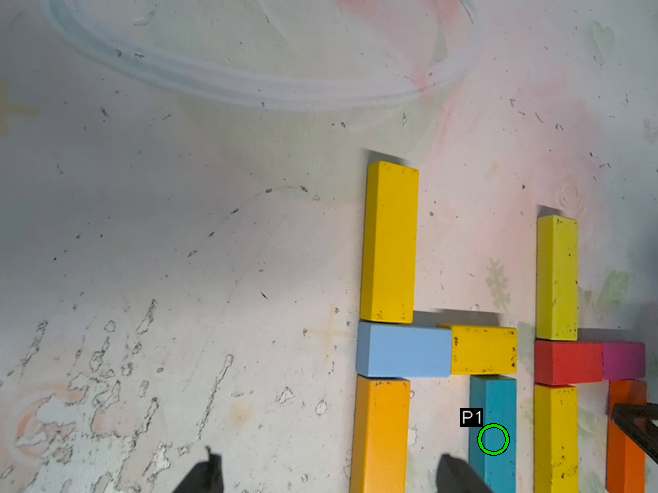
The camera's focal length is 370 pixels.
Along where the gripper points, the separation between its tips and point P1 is 105 mm.
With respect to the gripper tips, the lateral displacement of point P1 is 108 mm right.
